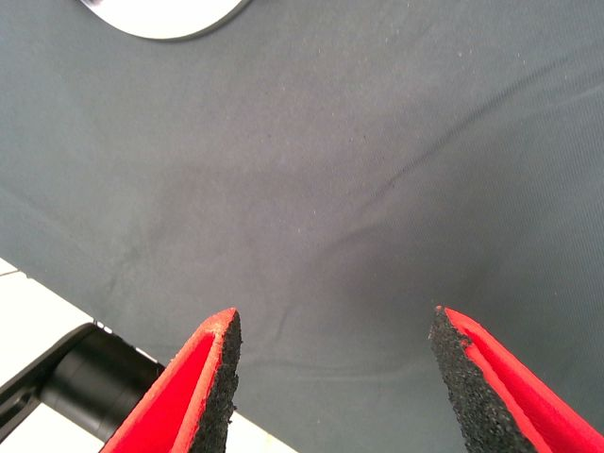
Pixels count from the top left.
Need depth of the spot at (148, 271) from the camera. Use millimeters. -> 247 millimeters
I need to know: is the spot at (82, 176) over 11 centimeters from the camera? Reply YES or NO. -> YES
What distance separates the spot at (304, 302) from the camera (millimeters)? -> 229 millimeters
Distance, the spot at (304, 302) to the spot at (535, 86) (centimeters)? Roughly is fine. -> 17 centimeters
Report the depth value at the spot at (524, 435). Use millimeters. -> 60 millimeters
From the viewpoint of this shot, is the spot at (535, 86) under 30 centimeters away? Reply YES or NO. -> YES
